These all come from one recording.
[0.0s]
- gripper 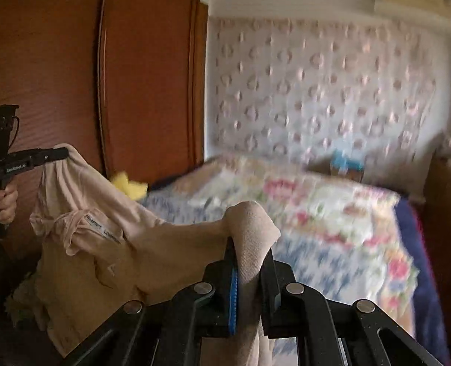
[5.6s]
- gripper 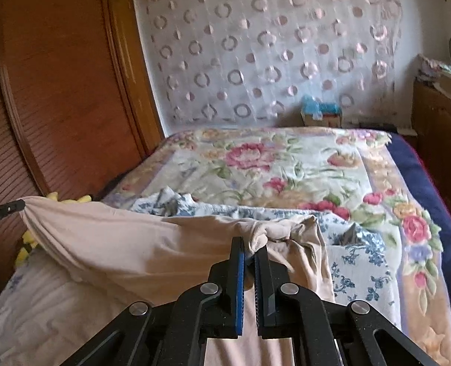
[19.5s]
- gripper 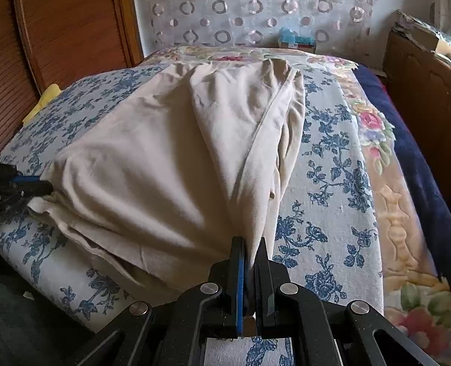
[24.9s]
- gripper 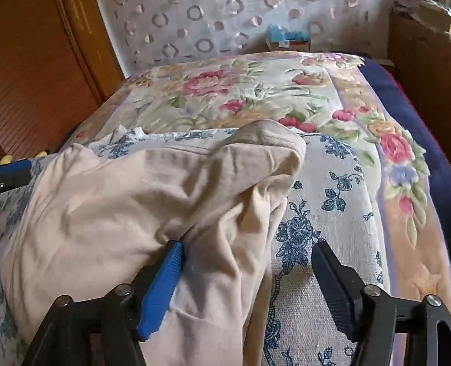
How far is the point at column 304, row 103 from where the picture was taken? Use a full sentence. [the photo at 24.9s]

The point at column 304, row 103 appears at a camera distance of 0.76 meters.

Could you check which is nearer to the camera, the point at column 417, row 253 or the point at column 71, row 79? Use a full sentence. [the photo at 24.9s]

Looking at the point at column 417, row 253 and the point at column 71, row 79, the camera sits closer to the point at column 417, row 253.

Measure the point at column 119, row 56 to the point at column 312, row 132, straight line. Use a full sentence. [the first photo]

The actual distance between the point at column 119, row 56 and the point at column 312, row 132 is close to 1.75 meters.

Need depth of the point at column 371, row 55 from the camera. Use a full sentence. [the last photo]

The picture puts the point at column 371, row 55 at a depth of 1.38 meters.

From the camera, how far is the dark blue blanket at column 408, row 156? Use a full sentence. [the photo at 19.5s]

As far as I can tell, the dark blue blanket at column 408, row 156 is 0.58 meters from the camera.

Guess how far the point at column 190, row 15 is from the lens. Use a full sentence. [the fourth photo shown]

The point at column 190, row 15 appears at a camera distance of 1.47 meters.

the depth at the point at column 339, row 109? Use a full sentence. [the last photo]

The estimated depth of the point at column 339, row 109 from the camera is 0.71 meters.

